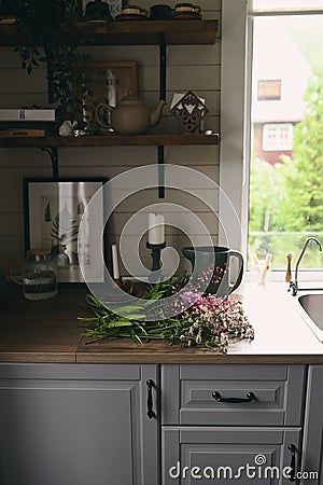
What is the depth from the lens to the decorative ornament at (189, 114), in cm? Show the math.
Opposite edges: (189, 90), (189, 133)
Physical span parallel to the image plane ≈ 15.5 cm
Span in the image = 133 − 90 = 43 px
Focal length ≈ 550 px
Distance = focal length × physical span / span in the image = 550 × 15.5 / 43 = 198.3 cm
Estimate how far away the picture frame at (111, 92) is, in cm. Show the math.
Opposite edges: (111, 61), (111, 132)
Physical span parallel to the image plane ≈ 27.4 cm
Span in the image = 132 − 61 = 71 px
Distance = focal length × physical span / span in the image = 550 × 27.4 / 71 = 212.3 cm
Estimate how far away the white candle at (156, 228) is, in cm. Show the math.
Opposite edges: (156, 213), (156, 244)
Physical span parallel to the image plane ≈ 12.1 cm
Span in the image = 244 − 213 = 31 px
Distance = focal length × physical span / span in the image = 550 × 12.1 / 31 = 214.7 cm
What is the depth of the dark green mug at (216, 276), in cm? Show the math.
Opposite edges: (183, 255), (242, 255)
Physical span parallel to the image plane ≈ 21.4 cm
Span in the image = 242 − 183 = 59 px
Distance = focal length × physical span / span in the image = 550 × 21.4 / 59 = 199.5 cm
